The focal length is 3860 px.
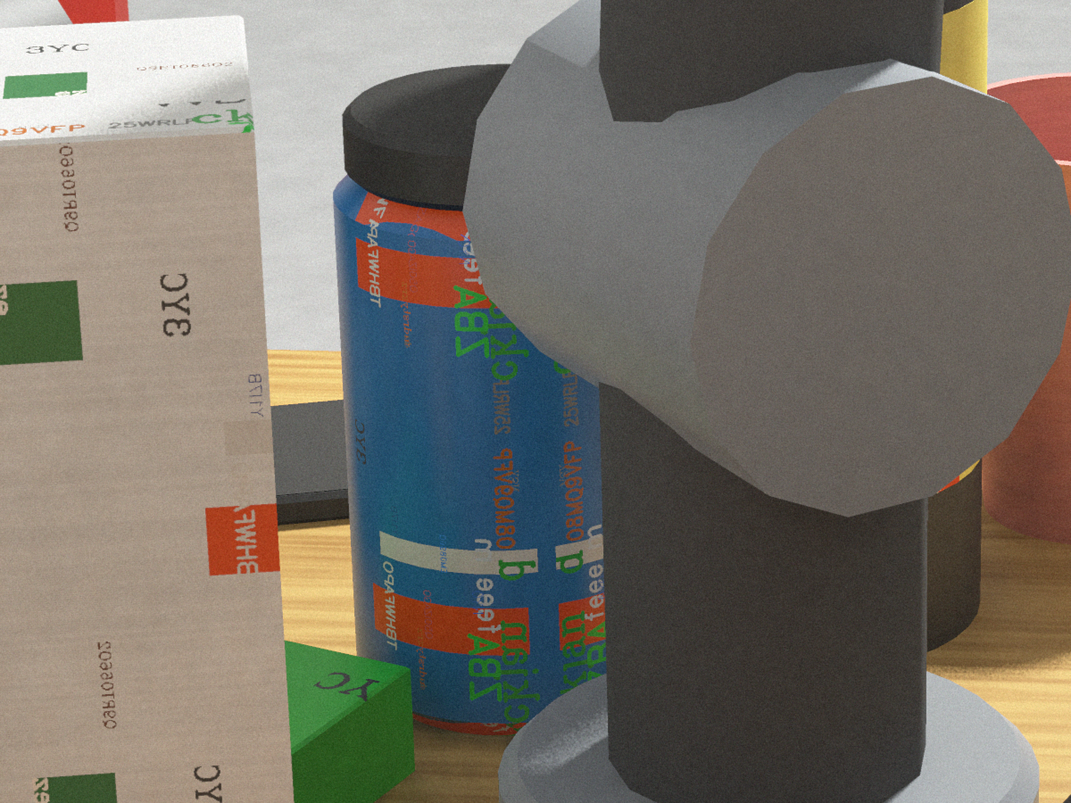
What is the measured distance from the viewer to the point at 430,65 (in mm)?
4646

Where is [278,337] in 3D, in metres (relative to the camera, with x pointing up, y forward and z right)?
(0.062, 3.762, -0.250)

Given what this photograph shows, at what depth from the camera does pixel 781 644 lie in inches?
29.28

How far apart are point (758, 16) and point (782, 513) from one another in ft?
0.320

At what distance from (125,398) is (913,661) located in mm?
202

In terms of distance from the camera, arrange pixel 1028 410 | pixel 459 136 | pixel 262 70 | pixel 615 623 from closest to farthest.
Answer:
pixel 615 623
pixel 459 136
pixel 1028 410
pixel 262 70

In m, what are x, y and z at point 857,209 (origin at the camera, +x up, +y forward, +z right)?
(0.035, 0.700, 0.058)

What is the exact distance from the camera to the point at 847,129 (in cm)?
69.3

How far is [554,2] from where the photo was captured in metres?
4.902

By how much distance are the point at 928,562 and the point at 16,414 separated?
330mm

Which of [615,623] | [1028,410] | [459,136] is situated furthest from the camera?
[1028,410]

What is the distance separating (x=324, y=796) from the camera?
82.8 cm

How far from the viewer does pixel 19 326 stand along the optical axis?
2.045ft

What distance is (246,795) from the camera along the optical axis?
65.7cm

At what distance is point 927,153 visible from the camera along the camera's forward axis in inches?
27.69

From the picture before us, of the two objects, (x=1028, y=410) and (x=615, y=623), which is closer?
(x=615, y=623)

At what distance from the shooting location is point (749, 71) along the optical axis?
704 mm

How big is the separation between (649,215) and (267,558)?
10.9 centimetres

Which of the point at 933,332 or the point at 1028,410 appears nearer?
the point at 933,332

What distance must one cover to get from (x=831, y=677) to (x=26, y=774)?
0.173 meters

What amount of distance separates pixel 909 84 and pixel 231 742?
171mm

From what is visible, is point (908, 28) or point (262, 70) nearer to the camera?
point (908, 28)

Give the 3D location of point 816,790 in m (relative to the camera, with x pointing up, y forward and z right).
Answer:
(-0.076, 0.755, 0.055)
